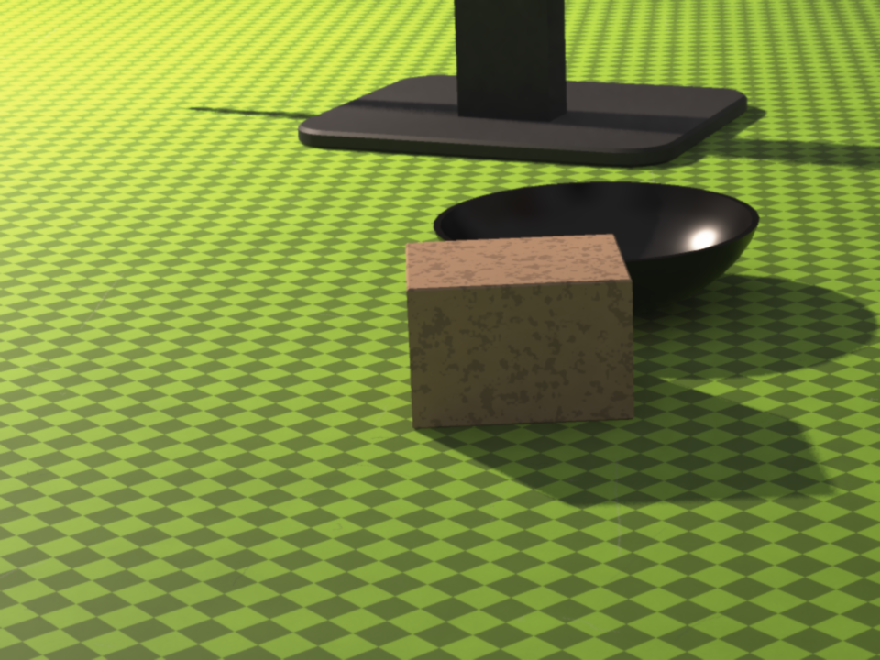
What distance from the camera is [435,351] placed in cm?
73.8

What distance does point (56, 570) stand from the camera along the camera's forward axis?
2.104 feet

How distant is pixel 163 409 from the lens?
77.7 cm

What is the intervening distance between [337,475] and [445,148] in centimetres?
46.6

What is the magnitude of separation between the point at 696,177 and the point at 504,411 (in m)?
0.37

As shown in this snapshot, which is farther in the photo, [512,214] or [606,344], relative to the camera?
[512,214]

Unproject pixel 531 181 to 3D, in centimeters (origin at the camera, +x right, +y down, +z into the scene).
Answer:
(4.6, -7.5, 109.2)

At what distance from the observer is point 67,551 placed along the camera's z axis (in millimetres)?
655

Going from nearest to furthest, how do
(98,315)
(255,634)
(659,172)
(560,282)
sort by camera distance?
1. (255,634)
2. (560,282)
3. (98,315)
4. (659,172)

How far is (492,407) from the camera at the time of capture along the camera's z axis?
0.74 meters

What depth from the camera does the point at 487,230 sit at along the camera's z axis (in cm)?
91.9

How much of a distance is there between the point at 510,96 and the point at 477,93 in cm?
2.0

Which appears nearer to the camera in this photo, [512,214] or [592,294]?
[592,294]

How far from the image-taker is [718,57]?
140.0cm

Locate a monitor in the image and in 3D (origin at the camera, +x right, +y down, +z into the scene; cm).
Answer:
(523, 103), at (4.6, -12.4, 118.3)

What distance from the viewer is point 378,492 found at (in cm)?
69.1

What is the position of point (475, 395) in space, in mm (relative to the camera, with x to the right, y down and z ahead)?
(12, 23, 743)

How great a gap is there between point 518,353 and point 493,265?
0.117ft
